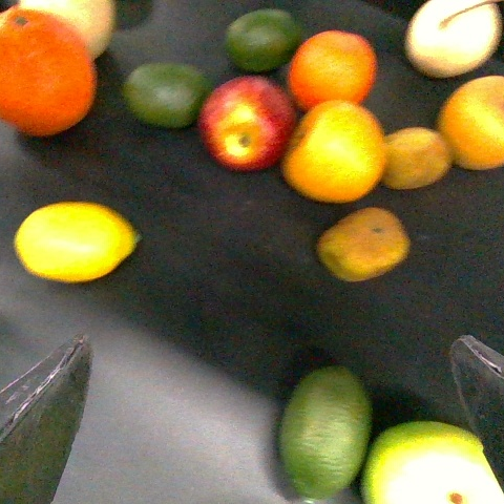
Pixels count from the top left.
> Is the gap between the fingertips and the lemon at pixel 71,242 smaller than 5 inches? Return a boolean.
False
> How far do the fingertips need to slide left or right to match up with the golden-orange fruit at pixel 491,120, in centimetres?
About 21 centimetres right.
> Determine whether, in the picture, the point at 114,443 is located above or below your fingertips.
The point at 114,443 appears below the fingertips in the picture.
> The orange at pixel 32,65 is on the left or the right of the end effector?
For the orange at pixel 32,65, it's left.
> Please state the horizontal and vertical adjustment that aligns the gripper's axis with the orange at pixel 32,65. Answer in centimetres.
Go 17 centimetres left and 4 centimetres up.
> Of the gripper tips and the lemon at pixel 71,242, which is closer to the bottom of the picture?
The gripper tips are closer to the bottom edge than the lemon at pixel 71,242.
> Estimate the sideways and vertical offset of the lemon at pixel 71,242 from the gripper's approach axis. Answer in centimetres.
Move 12 centimetres left and 7 centimetres down.
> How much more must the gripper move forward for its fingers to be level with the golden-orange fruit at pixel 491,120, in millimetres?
285 millimetres in the pointing direction.
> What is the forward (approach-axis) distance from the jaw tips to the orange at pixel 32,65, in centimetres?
Estimated 28 centimetres.
